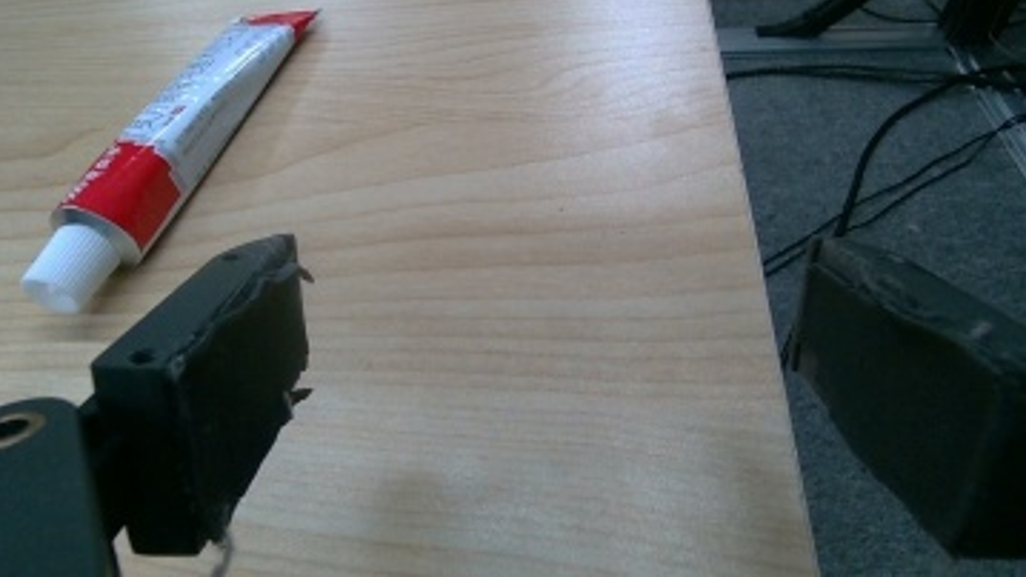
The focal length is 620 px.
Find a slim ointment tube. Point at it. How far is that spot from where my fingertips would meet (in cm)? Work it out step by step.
Where the fingertips would meet: at (548, 269), depth ~ 11.2 cm
Slim ointment tube: at (124, 201), depth ~ 15.0 cm
Ahead = object depth - fingertip depth = 15.0 - 11.2 = 3.8 cm
Right of the fingertips ~ -10.0 cm
Down from the fingertips ~ -1.4 cm
Distance = sqrt(ahead**2 + right**2 + down**2) = sqrt(3.8**2 + (-10.0)**2 + (-1.4)**2) = 10.8 cm
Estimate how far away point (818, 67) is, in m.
1.118
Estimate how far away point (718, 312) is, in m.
0.131
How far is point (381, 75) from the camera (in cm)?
20.1
